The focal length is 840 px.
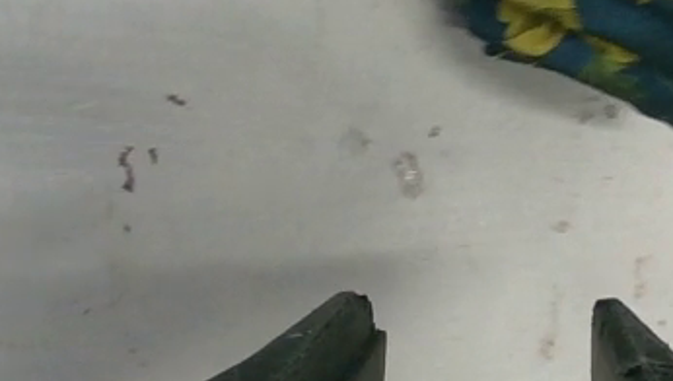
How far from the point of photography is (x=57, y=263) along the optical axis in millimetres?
172

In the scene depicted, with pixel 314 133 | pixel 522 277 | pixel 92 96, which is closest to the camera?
pixel 92 96

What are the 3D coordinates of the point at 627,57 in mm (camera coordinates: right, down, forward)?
(59, -27, 165)

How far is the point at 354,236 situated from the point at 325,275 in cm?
1.1

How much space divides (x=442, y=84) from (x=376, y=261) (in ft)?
0.147

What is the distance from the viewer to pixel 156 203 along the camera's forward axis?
0.583 feet

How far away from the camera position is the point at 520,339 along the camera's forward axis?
0.228m

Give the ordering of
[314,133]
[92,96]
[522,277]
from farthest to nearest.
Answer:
[522,277] > [314,133] > [92,96]

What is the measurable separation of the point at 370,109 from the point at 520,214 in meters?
0.054

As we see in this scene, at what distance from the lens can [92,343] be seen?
0.179 metres

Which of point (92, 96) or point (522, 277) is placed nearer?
point (92, 96)

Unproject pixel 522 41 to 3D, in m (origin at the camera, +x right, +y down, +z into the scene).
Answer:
(0.037, -0.030, 0.166)

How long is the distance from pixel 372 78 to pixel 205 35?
0.038m

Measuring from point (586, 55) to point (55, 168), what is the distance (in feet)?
0.340

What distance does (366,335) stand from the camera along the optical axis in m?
0.128

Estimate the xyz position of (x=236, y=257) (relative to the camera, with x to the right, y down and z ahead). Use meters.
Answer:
(-0.020, 0.014, 0.187)

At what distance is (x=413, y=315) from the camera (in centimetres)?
21.1

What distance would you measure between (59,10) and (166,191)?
39 millimetres

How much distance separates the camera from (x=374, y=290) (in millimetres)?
204

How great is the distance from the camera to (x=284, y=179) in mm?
188

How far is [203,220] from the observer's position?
0.598ft

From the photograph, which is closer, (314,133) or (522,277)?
(314,133)
